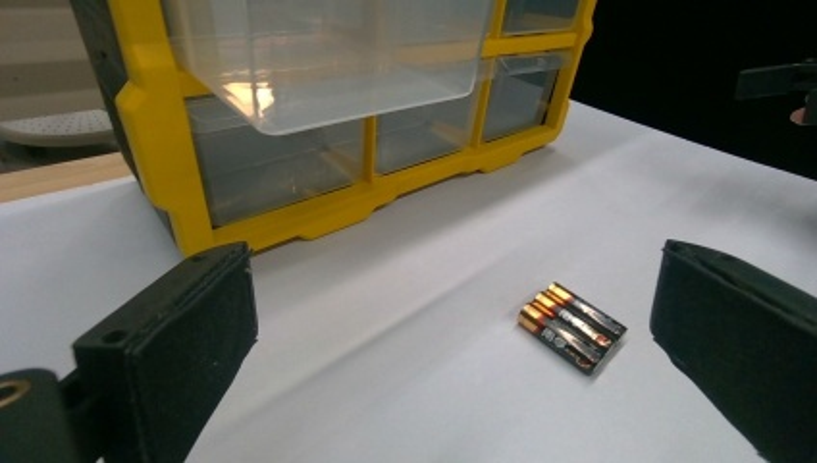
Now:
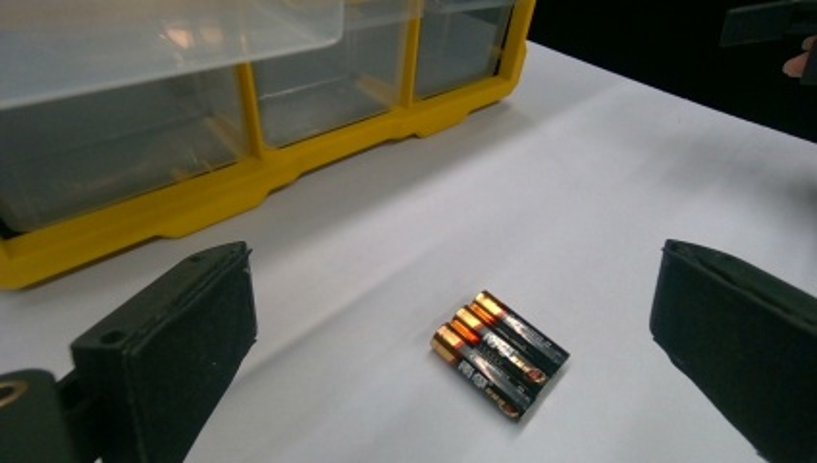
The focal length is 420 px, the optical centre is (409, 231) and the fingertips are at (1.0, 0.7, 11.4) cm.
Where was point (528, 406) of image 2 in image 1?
[599, 360]
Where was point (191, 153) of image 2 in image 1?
[316, 177]
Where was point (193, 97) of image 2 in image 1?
[314, 136]
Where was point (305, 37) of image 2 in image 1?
[448, 91]
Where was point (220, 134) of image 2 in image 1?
[335, 164]
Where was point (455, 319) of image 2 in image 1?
[535, 301]
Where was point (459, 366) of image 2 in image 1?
[542, 333]
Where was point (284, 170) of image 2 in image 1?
[386, 193]
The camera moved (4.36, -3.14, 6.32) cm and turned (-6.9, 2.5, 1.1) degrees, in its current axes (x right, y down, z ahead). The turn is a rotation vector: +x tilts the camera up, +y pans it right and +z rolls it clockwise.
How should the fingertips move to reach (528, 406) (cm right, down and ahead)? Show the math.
In image 1: (599, 360)
Lens distortion: small
With the camera's turn undone = (599, 360) rotated by (6.9, -2.5, -1.1) degrees = (574, 301)
Shift in y = 301 - 406 = -105 px
Pixels from centre = 301 - 231 = 70 px
Depth = (focal length * move down - pixels from centre * move ahead) / shift = (420 * (-3.14) - 70 * 6.32) / (-105) = (-1318.8 - 442.4) / (-105) = -1761.2 / (-105) = 16.8 cm
Right of the camera = (x - centre x) * depth / focal length = (528 - 409) * 16.8 / 420 = 4.8 cm
Down from the camera = (y - centre y) * depth / focal length = (406 - 231) * 16.8 / 420 = 7.0 cm
From the fingertips = (right, down, depth) - fingertips = (4.8, 7.0, 16.8) - (1.0, 0.7, 11.4) = (3.8, 6.3, 5.4) cm
If I closed now, would that point be between the fingertips? no
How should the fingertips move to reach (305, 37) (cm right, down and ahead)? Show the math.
In image 1: (448, 91)
Lens distortion: small
With the camera's turn undone = (448, 91) rotated by (6.9, -2.5, -1.1) degrees = (428, 32)
Shift in x = 428 - 305 = 123 px
Pixels from centre = 428 - 409 = 19 px
Depth = (focal length * move right - pixels from centre * move ahead) / shift = (420 * 4.36 - 19 * 6.32) / 123 = (1831.2 - 120.08) / 123 = 1711.12 / 123 = 13.9 cm
Right of the camera = (x - centre x) * depth / focal length = (305 - 409) * 13.9 / 420 = -3.4 cm
Down from the camera = (y - centre y) * depth / focal length = (37 - 231) * 13.9 / 420 = -6.4 cm
From the fingertips = (right, down, depth) - fingertips = (-3.4, -6.4, 13.9) - (1.0, 0.7, 11.4) = (-4.4, -7.1, 2.5) cm
If I closed now, would that point be between the fingertips? no
